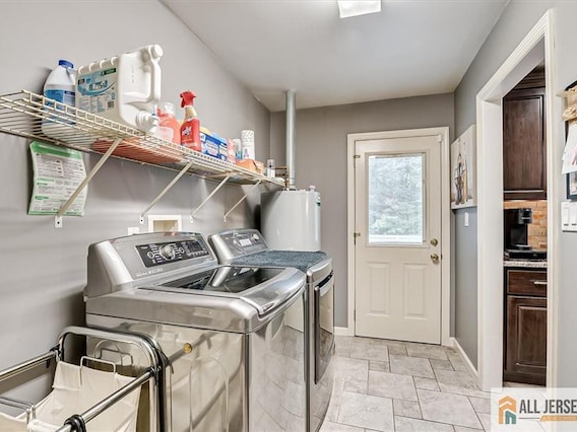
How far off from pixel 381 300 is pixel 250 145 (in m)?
2.08

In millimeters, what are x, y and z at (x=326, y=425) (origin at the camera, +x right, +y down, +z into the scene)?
(226, 1235, 1820)

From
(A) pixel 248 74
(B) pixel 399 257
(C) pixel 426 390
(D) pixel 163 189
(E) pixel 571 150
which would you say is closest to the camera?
(E) pixel 571 150

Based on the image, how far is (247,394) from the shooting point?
0.94 m

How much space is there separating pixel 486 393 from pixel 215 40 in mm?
3060

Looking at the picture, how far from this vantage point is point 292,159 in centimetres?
292

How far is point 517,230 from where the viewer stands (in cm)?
249

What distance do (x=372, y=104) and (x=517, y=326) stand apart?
2.33m

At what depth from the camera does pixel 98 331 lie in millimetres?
1045

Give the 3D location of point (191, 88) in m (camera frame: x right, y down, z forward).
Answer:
(-0.61, -0.80, 1.97)

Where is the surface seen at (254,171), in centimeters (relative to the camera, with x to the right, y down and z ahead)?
(-22, -29, 204)

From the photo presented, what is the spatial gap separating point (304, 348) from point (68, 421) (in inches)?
37.4

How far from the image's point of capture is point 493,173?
210cm

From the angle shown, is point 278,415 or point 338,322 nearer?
point 278,415

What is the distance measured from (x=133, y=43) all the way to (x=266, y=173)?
1.20 m

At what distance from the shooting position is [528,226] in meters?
2.58

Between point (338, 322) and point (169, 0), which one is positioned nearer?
point (169, 0)

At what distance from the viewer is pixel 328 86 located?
2.83 m

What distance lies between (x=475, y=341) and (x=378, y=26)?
235 centimetres

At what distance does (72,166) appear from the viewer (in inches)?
45.9

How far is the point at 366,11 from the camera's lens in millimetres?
1727

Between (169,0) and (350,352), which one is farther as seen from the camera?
(350,352)

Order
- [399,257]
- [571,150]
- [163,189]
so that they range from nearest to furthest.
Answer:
1. [571,150]
2. [163,189]
3. [399,257]
